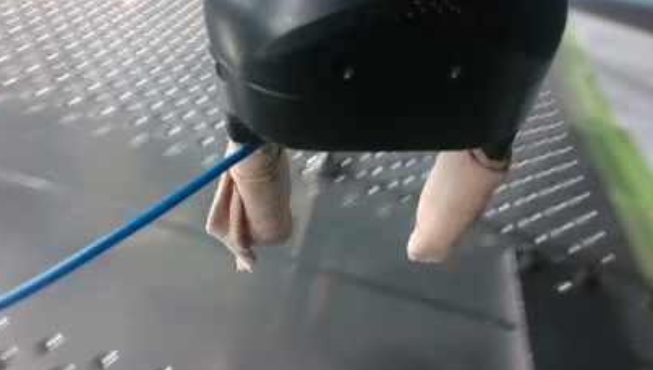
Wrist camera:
What is the distance between the camera and pixel [540, 164]?
a) 22.3 centimetres b) 55.2 centimetres c) 35.1 centimetres
Answer: c
What is the distance between the camera and pixel [273, 336]?
a) 19.2 centimetres b) 12.1 centimetres
Answer: a
What is the distance between the camera and pixel [554, 266]?
a) 55.1 centimetres b) 12.2 centimetres c) 25.9 centimetres d) 117.1 centimetres
Answer: c
